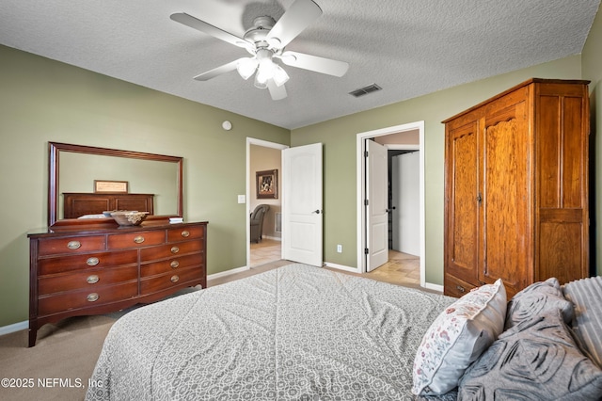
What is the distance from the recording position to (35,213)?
2350 millimetres

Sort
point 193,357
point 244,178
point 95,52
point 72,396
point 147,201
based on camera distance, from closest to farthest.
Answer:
point 193,357, point 72,396, point 95,52, point 147,201, point 244,178

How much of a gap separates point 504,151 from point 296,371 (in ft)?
6.90

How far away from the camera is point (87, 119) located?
103 inches

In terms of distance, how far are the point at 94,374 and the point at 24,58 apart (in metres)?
2.77

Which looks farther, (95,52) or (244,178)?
(244,178)

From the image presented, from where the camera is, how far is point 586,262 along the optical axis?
164cm

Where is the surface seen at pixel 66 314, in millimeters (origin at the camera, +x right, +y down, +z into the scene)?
(-1955, 952, 2125)

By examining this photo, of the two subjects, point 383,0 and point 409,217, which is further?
point 409,217

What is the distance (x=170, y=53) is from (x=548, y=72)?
3.54m

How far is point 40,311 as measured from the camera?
2.02 m

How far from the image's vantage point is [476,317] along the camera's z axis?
82 centimetres

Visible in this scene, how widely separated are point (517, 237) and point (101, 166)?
3.80 m

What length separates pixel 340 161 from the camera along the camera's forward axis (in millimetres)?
4121

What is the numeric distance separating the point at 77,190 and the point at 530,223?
12.7 feet

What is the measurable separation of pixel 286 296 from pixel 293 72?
221 centimetres

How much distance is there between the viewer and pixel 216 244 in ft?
12.0

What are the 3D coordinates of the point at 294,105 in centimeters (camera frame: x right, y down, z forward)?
(-9, -133, 358)

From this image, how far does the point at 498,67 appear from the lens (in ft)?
8.37

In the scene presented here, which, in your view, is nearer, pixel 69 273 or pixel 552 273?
pixel 552 273

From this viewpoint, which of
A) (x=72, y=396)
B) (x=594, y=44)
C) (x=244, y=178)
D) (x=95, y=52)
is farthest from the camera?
(x=244, y=178)

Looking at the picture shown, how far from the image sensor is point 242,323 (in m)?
1.20

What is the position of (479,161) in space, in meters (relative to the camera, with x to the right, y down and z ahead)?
(1.51, -0.33, 2.17)
